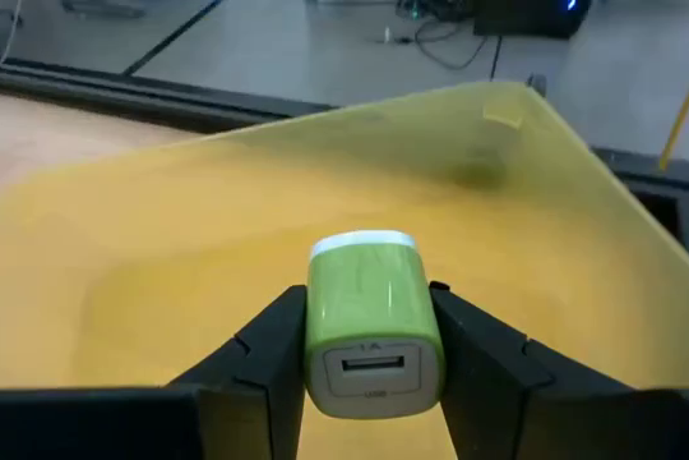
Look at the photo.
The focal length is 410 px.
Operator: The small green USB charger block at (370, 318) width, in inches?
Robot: 1.0 in
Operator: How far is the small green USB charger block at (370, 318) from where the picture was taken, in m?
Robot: 0.081 m
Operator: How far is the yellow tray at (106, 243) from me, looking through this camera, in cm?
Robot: 22.4 cm
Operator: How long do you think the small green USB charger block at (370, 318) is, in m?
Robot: 0.042 m
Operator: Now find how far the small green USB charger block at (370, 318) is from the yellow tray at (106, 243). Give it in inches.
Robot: 7.6 in
